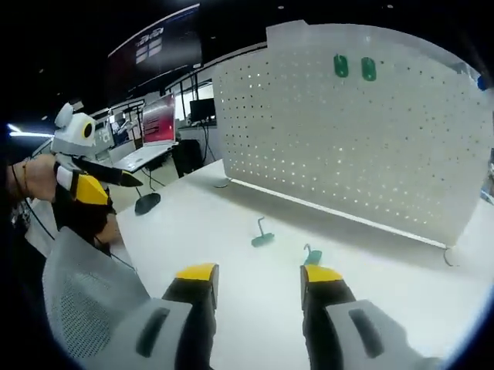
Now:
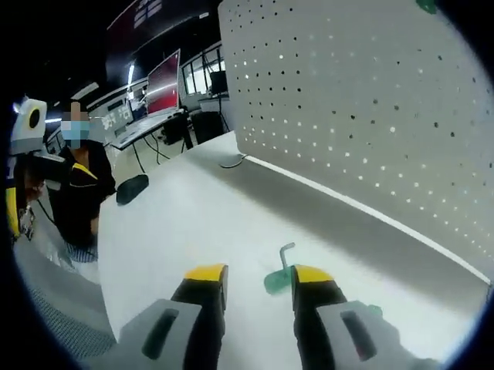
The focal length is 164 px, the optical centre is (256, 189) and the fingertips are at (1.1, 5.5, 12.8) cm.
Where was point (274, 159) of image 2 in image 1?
[254, 180]
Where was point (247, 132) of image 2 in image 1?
[232, 162]
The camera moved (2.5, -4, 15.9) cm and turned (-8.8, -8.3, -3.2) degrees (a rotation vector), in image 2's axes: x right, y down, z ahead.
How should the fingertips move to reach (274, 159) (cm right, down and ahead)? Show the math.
Same point in image 1: (254, 180)
Lens distortion: small
With the camera's turn undone = (254, 180) rotated by (8.8, 8.3, 3.2) degrees = (279, 155)
Parallax in x = 279 - 274 = 5 px, too small to triangulate
Depth by eye ≈ 29.7 cm
Right of the camera ≈ 3.2 cm
Down from the camera ≈ -5.6 cm
From the fingertips = (right, down, depth) - fingertips = (3.2, -5.6, 29.7) - (1.1, 5.5, 12.8) = (2.1, -11.1, 16.9) cm
Would closing now pinch that exact spot? no
